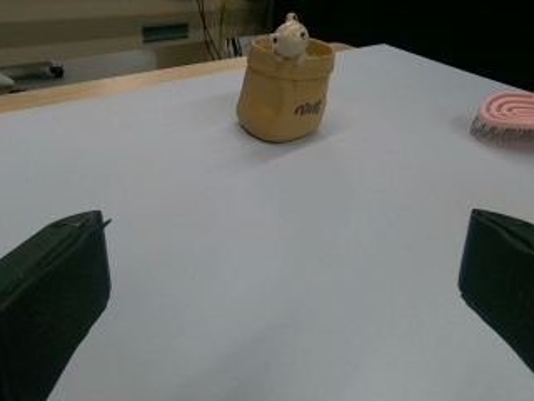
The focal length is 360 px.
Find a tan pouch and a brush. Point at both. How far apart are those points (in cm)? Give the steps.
Tan pouch: at (281, 107), depth ≈ 31.1 cm
Brush: at (524, 119), depth ≈ 35.7 cm
Gap across the image ≈ 24.8 cm
Depth gap = 35.7 − 31.1 = 4.6 cm
Distance = √(gap across the image² + depth gap²) = √(24.8² + 4.6²) = 25.2 cm
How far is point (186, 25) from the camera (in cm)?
152.9
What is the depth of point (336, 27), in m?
1.50
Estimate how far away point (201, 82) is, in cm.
44.0
